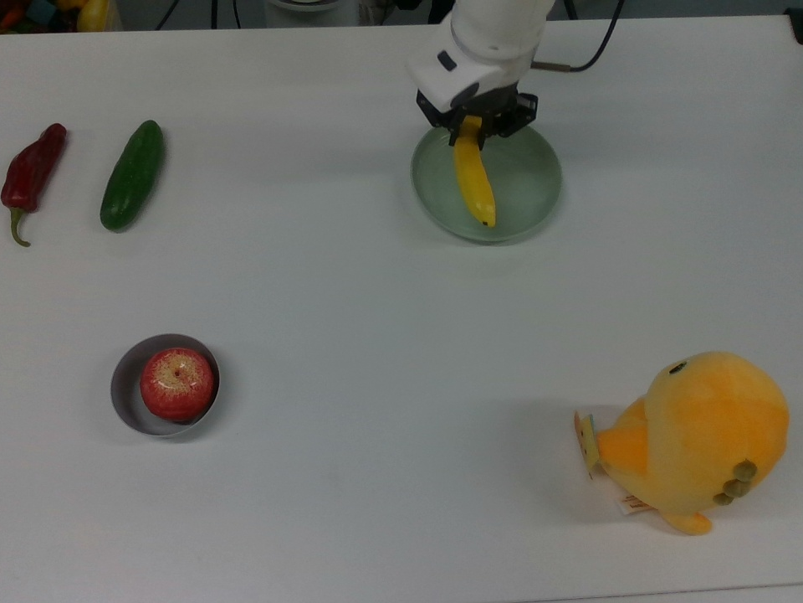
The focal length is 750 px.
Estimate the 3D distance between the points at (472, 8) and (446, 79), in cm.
7.4
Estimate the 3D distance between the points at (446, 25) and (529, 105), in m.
0.162
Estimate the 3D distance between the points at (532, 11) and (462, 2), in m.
0.064
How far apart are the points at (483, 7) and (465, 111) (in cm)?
19.6
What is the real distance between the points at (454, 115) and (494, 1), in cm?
22.1
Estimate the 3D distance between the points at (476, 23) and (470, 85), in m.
0.060
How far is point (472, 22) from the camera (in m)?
0.669
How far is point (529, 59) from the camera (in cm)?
71.5
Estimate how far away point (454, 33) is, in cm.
70.5
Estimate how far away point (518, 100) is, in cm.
82.2
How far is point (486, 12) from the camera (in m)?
0.640
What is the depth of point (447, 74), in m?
0.707
